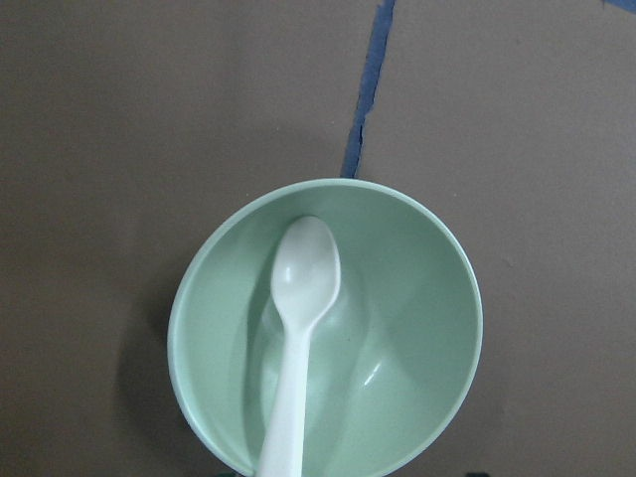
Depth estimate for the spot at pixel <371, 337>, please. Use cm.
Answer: 24.6 cm
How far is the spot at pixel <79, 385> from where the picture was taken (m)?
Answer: 0.228 m
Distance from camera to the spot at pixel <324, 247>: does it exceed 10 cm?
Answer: yes
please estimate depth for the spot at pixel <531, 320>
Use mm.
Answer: 282 mm
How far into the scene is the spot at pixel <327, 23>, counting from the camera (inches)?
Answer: 9.2 in
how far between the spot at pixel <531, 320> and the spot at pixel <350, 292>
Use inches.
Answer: 4.8 in
